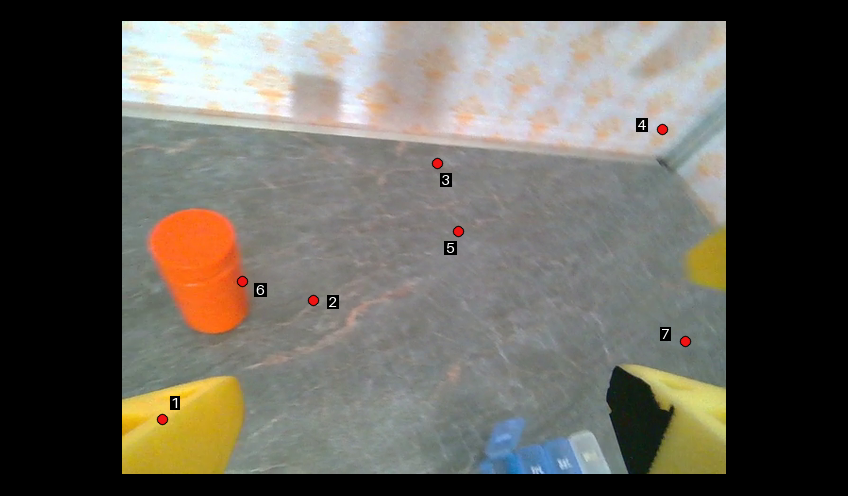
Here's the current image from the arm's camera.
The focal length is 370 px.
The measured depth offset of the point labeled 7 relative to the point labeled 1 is 405mm.
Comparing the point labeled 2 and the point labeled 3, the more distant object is the point labeled 3.
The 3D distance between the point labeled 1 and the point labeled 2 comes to 305mm.
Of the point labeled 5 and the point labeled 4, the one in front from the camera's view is the point labeled 5.
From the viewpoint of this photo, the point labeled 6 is 301mm away.
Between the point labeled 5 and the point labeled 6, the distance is 264mm.
